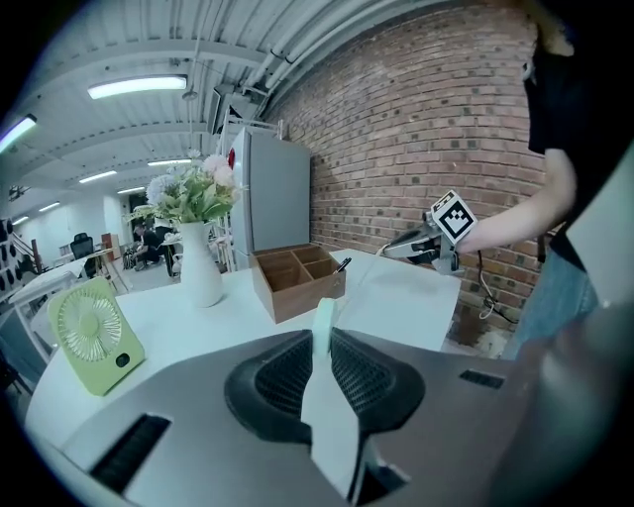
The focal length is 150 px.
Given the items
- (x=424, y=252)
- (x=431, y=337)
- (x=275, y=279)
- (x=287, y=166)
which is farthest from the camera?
(x=287, y=166)

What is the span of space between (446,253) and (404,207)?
0.567 metres

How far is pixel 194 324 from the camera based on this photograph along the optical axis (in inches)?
9.67

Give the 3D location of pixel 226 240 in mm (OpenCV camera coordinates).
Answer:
(-904, -153, 1312)

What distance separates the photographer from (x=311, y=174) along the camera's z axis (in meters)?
1.202

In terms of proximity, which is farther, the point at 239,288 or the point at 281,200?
the point at 281,200

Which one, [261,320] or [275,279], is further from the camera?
[275,279]

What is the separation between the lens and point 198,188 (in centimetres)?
25.2

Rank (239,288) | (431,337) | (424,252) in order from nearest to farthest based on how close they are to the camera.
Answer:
1. (431,337)
2. (424,252)
3. (239,288)

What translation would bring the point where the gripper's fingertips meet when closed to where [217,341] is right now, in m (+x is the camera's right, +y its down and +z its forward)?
(-0.192, 0.101, 0.108)

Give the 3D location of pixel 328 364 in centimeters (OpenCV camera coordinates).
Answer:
(1.3, 16.5, 19.6)

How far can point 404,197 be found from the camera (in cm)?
70.0

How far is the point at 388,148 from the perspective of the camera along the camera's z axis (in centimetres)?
68.6

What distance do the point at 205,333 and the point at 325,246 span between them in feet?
3.524

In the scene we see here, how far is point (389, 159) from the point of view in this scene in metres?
0.704

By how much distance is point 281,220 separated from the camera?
1.065 m

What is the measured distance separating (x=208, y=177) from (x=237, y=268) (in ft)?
3.949

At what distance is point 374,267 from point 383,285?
157 millimetres

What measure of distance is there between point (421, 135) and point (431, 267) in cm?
68.6

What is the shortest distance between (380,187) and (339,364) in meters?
0.905

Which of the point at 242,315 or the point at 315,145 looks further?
the point at 315,145

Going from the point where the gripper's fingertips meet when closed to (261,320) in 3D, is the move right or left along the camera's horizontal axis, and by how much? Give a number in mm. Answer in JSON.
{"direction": "left", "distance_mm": 130}

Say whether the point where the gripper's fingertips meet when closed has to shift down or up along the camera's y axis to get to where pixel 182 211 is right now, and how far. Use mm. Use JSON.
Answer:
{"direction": "up", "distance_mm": 143}

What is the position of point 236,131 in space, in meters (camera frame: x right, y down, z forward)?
(-0.840, -1.261, 1.134)

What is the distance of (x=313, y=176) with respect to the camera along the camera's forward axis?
3.908ft

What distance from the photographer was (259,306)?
0.330 metres

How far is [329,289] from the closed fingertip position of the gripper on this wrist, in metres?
0.235
